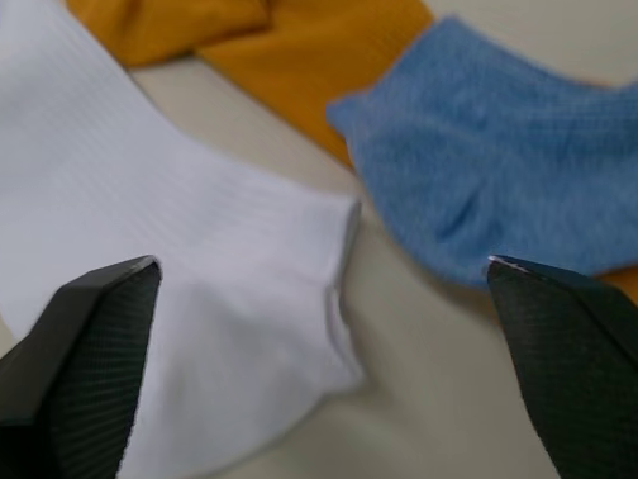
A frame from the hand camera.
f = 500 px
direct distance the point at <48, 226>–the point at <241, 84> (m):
0.081
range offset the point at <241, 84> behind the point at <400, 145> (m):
0.027
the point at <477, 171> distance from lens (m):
0.143
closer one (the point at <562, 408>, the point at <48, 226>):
point at <562, 408>
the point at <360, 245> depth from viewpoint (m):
0.153
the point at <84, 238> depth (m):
0.153
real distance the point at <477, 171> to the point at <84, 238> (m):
0.122
